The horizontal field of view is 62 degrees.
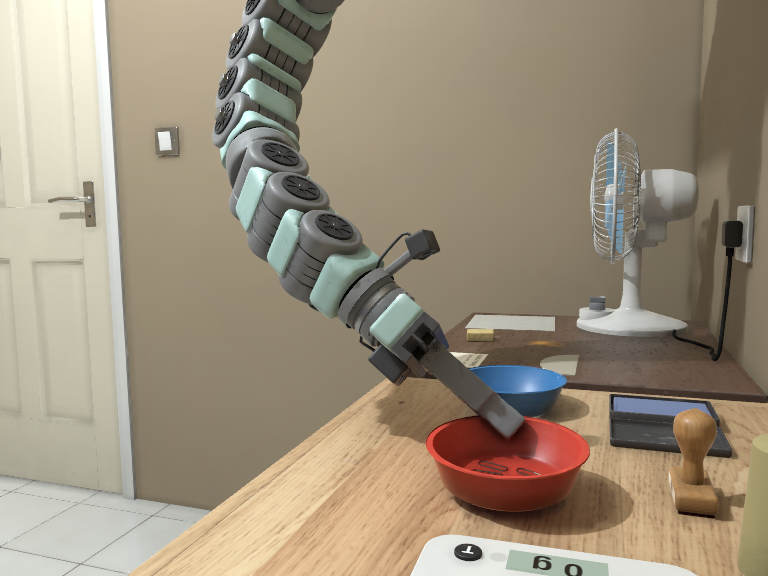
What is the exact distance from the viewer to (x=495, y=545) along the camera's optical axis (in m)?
0.419

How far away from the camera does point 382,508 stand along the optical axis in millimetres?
513

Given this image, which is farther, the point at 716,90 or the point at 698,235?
the point at 698,235

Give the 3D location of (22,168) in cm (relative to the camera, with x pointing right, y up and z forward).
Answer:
(-124.5, 41.2, 219.6)

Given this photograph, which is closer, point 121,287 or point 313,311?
point 313,311

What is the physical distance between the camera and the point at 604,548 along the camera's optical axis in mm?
448

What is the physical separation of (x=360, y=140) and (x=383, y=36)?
283 millimetres

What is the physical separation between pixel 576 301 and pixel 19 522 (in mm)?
1843

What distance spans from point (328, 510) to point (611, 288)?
1.275 metres

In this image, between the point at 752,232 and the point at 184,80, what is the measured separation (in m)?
1.631

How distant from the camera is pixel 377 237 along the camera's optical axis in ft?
5.904

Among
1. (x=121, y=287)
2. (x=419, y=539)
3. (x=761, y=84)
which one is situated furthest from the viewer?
(x=121, y=287)

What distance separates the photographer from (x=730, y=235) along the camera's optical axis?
37.51 inches

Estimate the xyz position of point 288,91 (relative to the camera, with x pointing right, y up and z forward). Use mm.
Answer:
(-127, 262, 850)

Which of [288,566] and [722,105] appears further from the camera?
[722,105]

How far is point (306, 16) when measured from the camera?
0.854 meters

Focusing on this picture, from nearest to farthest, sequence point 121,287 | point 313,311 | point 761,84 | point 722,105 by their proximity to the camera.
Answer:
point 761,84 → point 722,105 → point 313,311 → point 121,287

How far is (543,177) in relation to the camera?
1.635 m

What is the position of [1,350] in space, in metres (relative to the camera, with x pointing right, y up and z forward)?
(-1.396, -0.228, 2.327)

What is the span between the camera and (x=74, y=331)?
7.233 feet

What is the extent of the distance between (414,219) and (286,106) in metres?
0.954

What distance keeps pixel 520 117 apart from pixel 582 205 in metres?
0.276

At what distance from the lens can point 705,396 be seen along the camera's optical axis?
2.753ft
